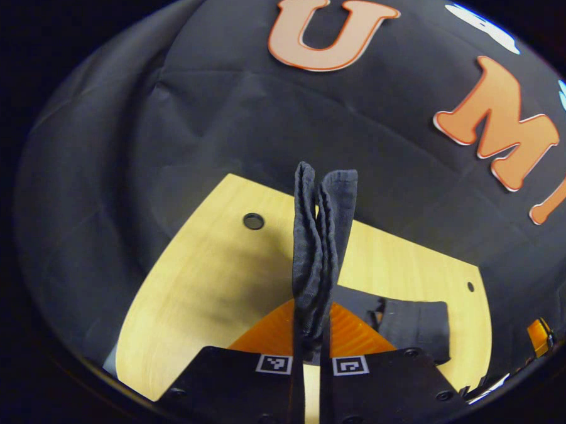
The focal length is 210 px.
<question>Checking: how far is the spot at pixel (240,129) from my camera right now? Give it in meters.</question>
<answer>0.518 meters from the camera.</answer>
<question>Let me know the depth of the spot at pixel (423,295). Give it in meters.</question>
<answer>0.443 meters from the camera.</answer>
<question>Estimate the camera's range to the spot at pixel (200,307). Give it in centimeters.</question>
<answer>Estimated at 30.1 centimeters.</answer>
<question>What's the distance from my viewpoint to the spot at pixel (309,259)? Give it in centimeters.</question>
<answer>About 13.2 centimeters.</answer>
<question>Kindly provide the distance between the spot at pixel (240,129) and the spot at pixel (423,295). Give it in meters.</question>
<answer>Roughly 0.773 meters.</answer>
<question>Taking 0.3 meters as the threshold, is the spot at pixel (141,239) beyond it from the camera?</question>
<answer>Yes.</answer>
